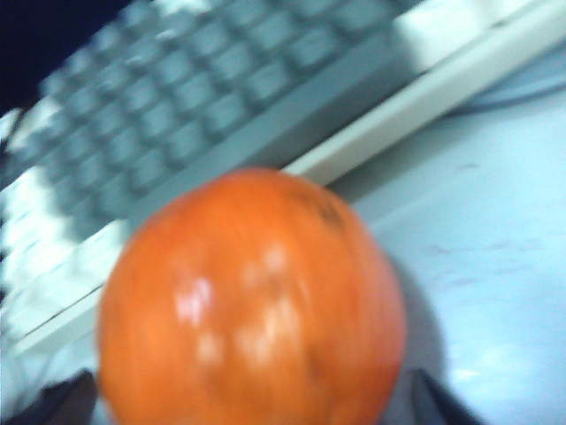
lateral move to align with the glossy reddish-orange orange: 0.2 cm right
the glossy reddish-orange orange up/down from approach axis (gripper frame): 2.7 cm up
